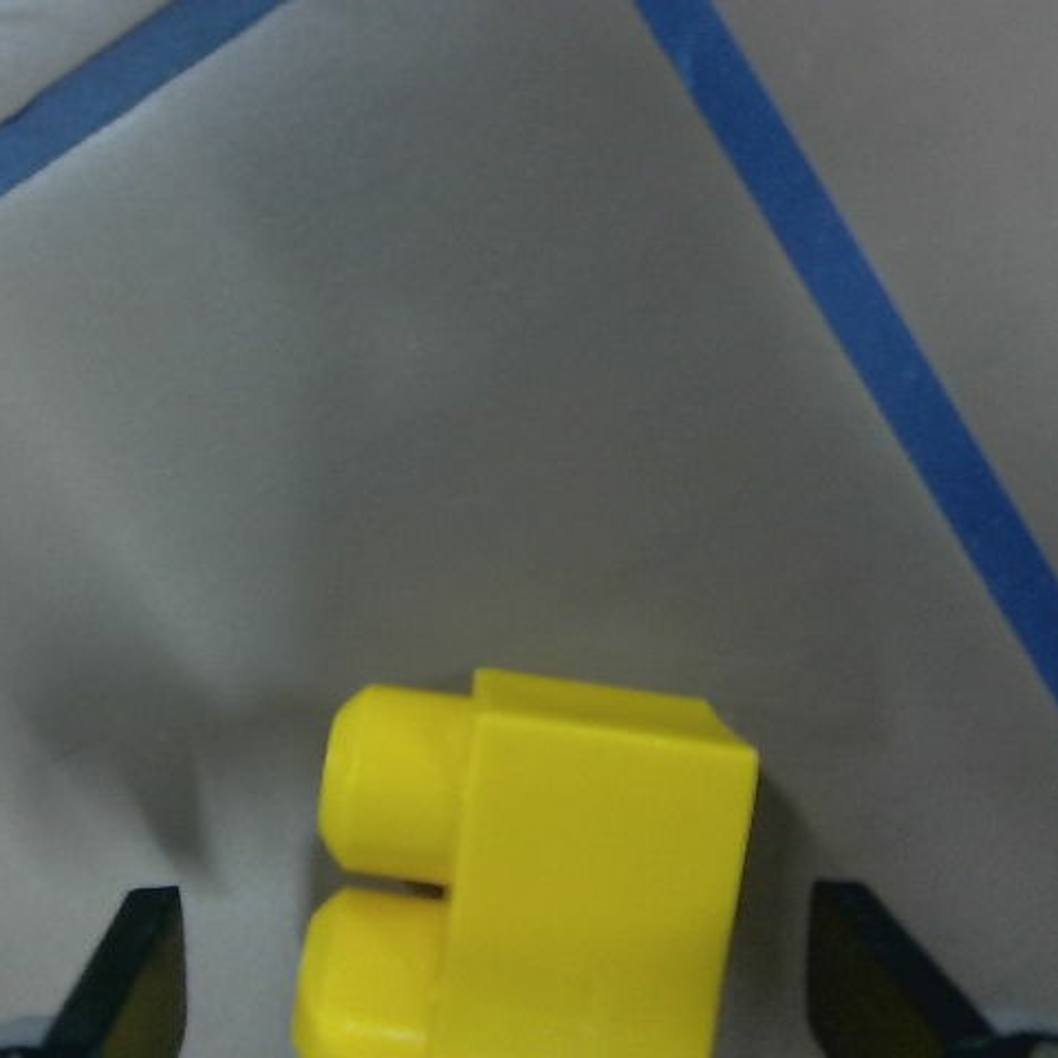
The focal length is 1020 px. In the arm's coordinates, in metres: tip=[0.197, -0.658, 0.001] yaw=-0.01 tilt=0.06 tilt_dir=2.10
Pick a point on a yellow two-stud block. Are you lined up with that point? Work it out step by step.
Yellow two-stud block: pixel (596, 862)
Where the gripper would land: (501, 898)
Error right in the image ≈ 0.011 m
Error up in the image ≈ 0.018 m
Image right, in the arm's axes = (cos(yaw), sin(yaw)) = (cos(-0.01), sin(-0.01)) = (1.000, -0.010)
Image up, in the arm's axes = (-sin(yaw), cos(yaw)) = (0.010, 1.000)
Move = error right × image right + error up × image up = 0.011 × (1.000, -0.010) + 0.018 × (0.010, 1.000) = (0.011, 0.018) m
New position = tip + move = (0.197, -0.658) + (0.011, 0.018) = (0.208, -0.640) m
Length of the move = √(0.011² + 0.018²) = 0.021 m
Lined up (within 0.02 m)? 0.021 ≥ 0.02, so no
